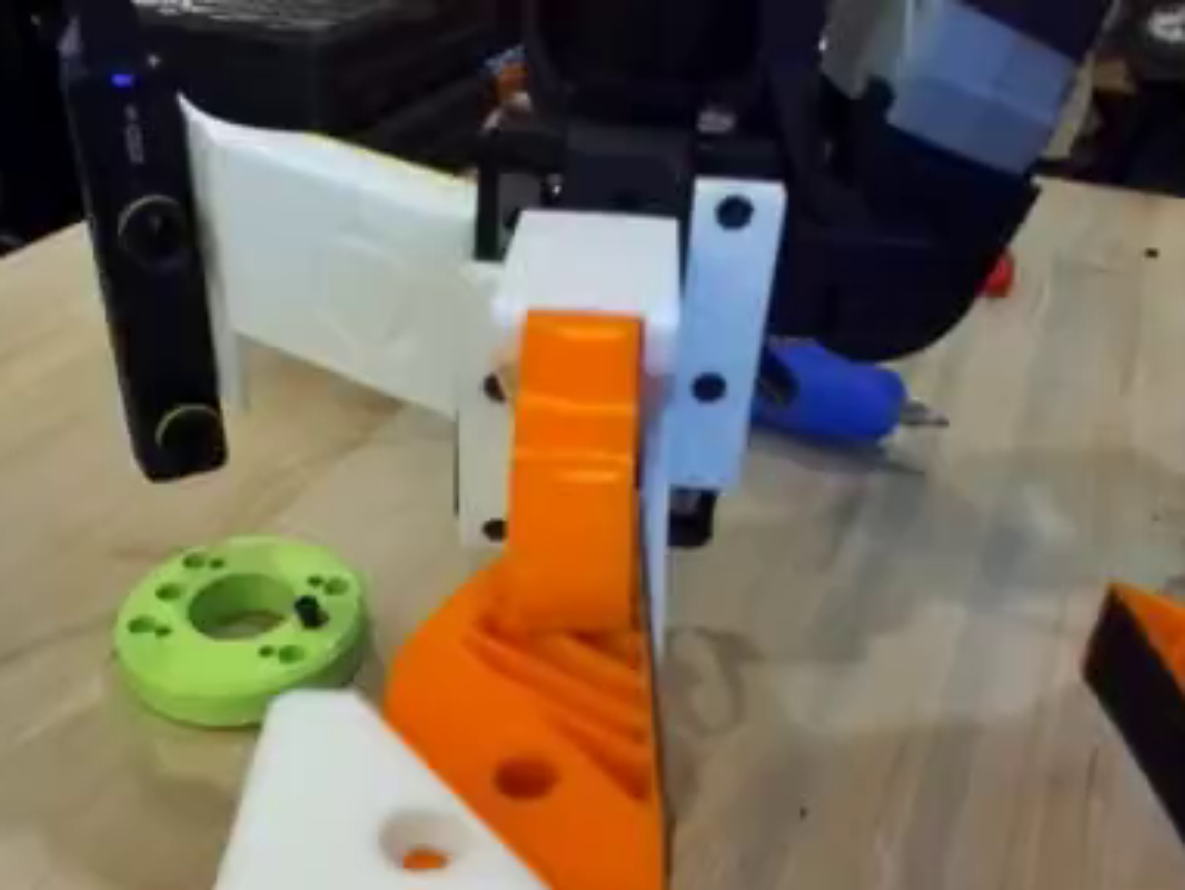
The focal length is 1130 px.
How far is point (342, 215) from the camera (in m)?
0.28
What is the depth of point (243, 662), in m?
0.39
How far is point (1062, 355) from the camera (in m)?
0.64
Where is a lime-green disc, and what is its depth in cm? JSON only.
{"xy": [243, 615], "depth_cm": 43.1}
